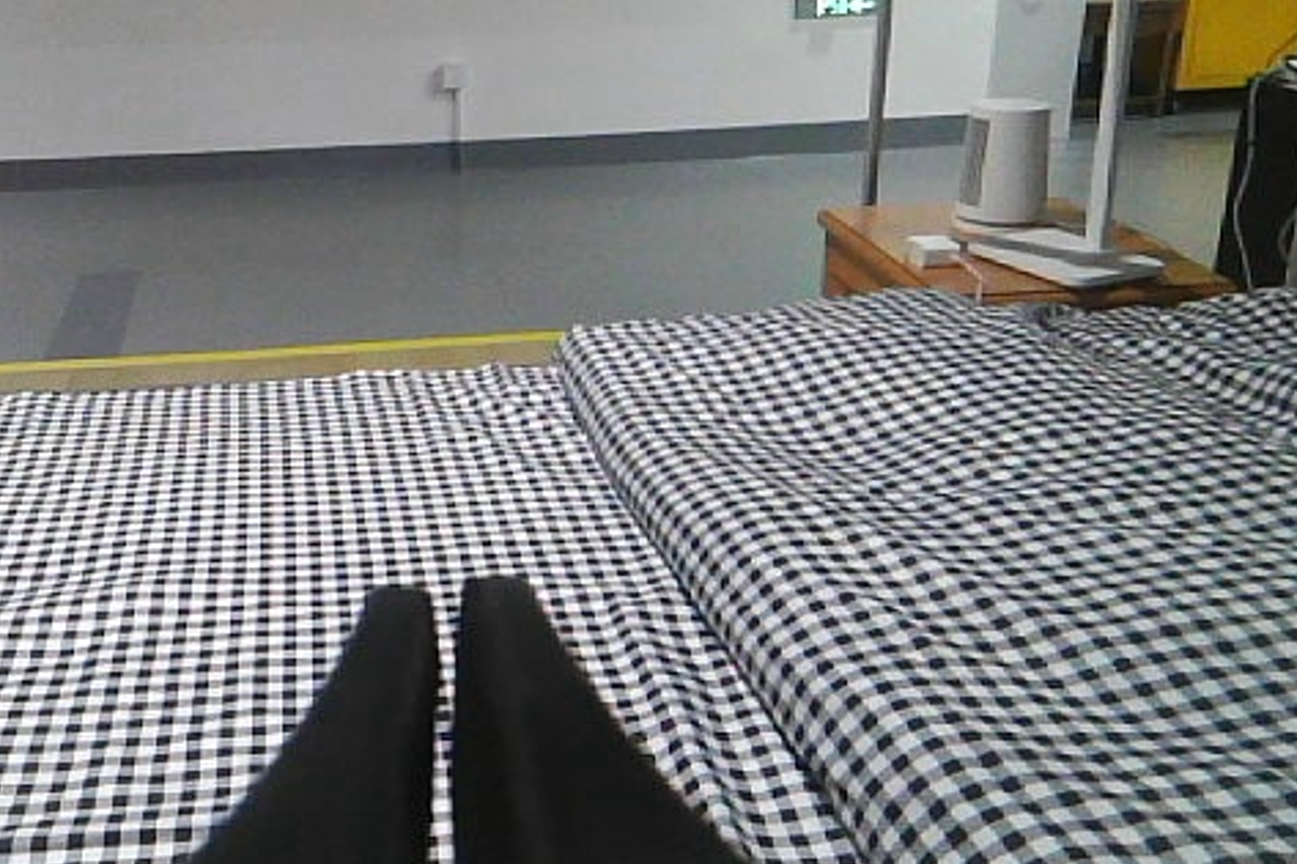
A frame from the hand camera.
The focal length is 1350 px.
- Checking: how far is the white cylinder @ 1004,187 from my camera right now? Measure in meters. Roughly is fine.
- Around 2.0 m.
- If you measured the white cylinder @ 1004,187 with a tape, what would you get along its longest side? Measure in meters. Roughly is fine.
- Around 0.2 m.
